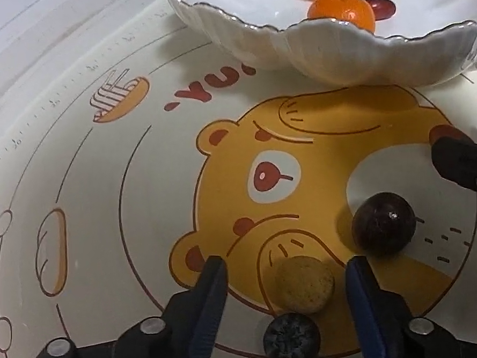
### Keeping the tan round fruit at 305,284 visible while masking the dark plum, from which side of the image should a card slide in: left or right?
right

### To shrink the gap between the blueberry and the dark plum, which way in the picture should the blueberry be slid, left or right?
right

